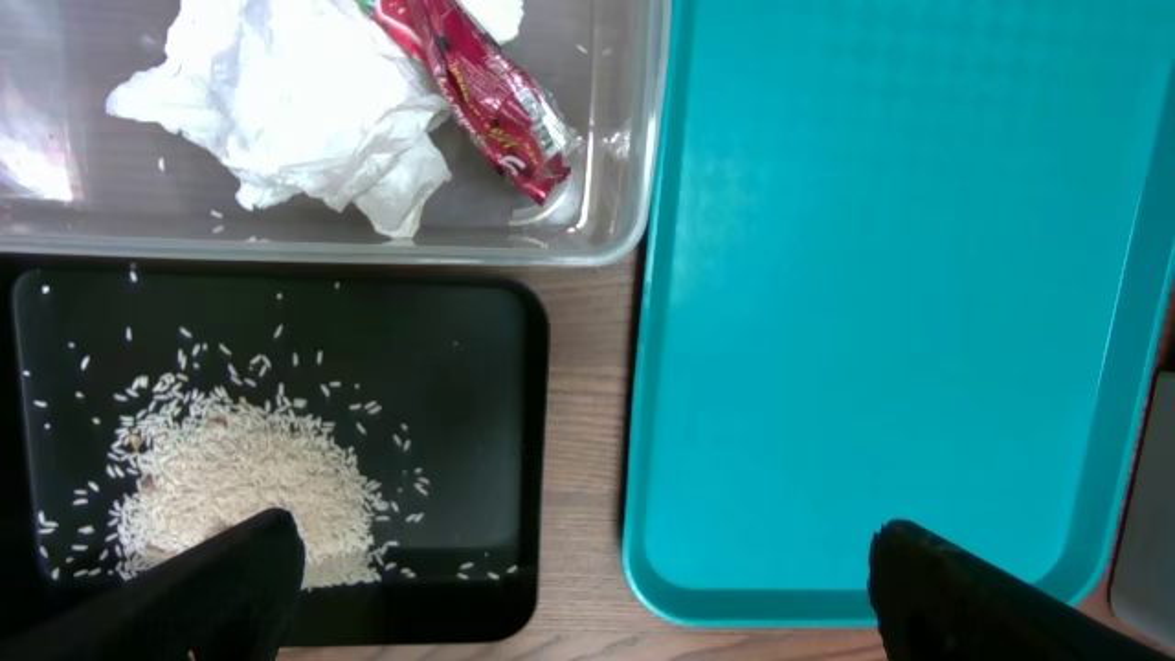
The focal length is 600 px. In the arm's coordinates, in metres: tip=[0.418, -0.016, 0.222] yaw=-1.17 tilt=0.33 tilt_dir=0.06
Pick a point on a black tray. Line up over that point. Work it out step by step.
Black tray: pixel (437, 340)
Where the gripper would land: (537, 335)
Offset right in the image ≈ -0.052 m
Offset up in the image ≈ -0.003 m
Image right, in the arm's axes = (cos(yaw), sin(yaw)) = (cos(-1.17), sin(-1.17)) = (0.390, -0.921)
Image up, in the arm's axes = (-sin(yaw), cos(yaw)) = (0.921, 0.390)
Move = offset right × image right + offset up × image up = -0.052 × (0.390, -0.921) + (-0.003) × (0.921, 0.390) = (-0.023, 0.047) m
Goal = tip + move = (0.418, -0.016) + (-0.023, 0.047) = (0.395, 0.031) m
Length of the move = √((-0.023)² + 0.047²) = 0.052 m
Already lined up (within 0.02 m)? 0.052 ≥ 0.02, so no
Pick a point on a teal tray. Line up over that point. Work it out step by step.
Teal tray: pixel (911, 239)
Where the gripper would land: (537, 335)
Offset right in the image ≈ 0.206 m
Offset up in the image ≈ 0.054 m
Image right, in the arm's axes = (cos(yaw), sin(yaw)) = (cos(-1.17), sin(-1.17)) = (0.390, -0.921)
Image up, in the arm's axes = (-sin(yaw), cos(yaw)) = (0.921, 0.390)
Move = offset right × image right + offset up × image up = 0.206 × (0.390, -0.921) + 0.054 × (0.921, 0.390) = (0.130, -0.169) m
Goal = tip + move = (0.418, -0.016) + (0.130, -0.169) = (0.548, -0.185) m
Length of the move = √(0.130² + (-0.169)²) = 0.213 m
Already lined up (within 0.02 m)? 0.213 ≥ 0.02, so no
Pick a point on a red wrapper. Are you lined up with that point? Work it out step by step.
Red wrapper: pixel (511, 120)
Where the gripper would land: (537, 335)
Offset right in the image ≈ -0.013 m
Offset up in the image ≈ 0.102 m
Image right, in the arm's axes = (cos(yaw), sin(yaw)) = (cos(-1.17), sin(-1.17)) = (0.390, -0.921)
Image up, in the arm's axes = (-sin(yaw), cos(yaw)) = (0.921, 0.390)
Move = offset right × image right + offset up × image up = -0.013 × (0.390, -0.921) + 0.102 × (0.921, 0.390) = (0.089, 0.052) m
Goal = tip + move = (0.418, -0.016) + (0.089, 0.052) = (0.507, 0.036) m
Length of the move = √(0.089² + 0.052²) = 0.103 m
Lined up (within 0.02 m)? 0.103 ≥ 0.02, so no
